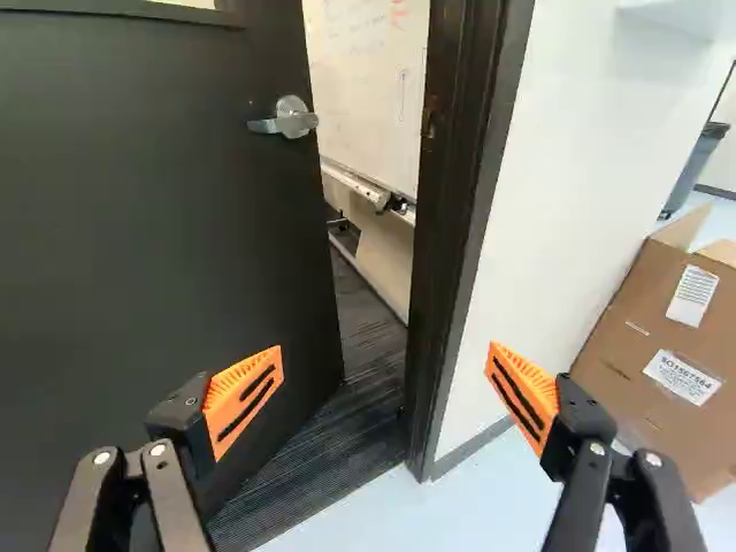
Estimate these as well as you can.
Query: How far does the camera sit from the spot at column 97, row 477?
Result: The depth is 9.0 cm.
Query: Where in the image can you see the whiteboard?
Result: column 374, row 82
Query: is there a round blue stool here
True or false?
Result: false
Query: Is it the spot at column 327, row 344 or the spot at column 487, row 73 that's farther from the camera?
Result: The spot at column 327, row 344 sits farther back.
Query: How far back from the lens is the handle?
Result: Around 52.8 cm.
